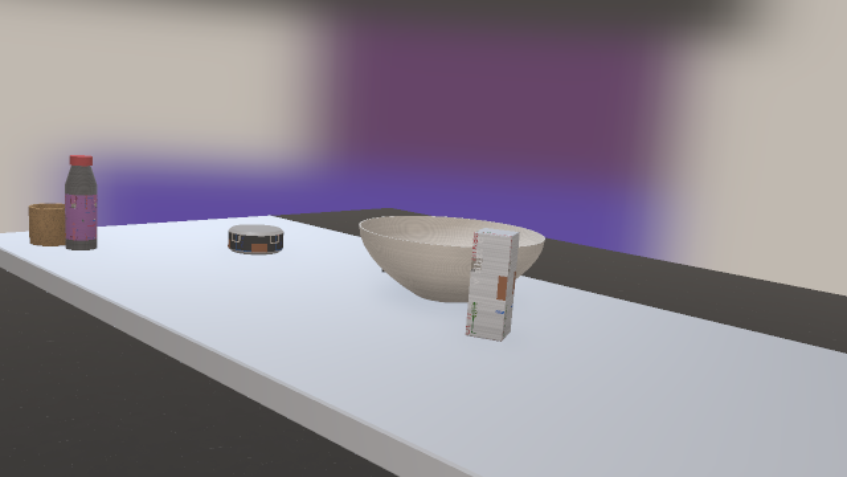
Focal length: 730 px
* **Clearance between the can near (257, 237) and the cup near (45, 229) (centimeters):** 22.6
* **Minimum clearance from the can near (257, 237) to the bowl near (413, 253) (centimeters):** 20.6
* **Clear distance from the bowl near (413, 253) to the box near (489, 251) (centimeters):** 2.4
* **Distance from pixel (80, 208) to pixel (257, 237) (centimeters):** 25.3
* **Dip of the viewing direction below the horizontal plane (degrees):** 10
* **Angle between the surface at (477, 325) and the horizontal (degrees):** 90
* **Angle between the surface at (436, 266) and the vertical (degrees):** 31
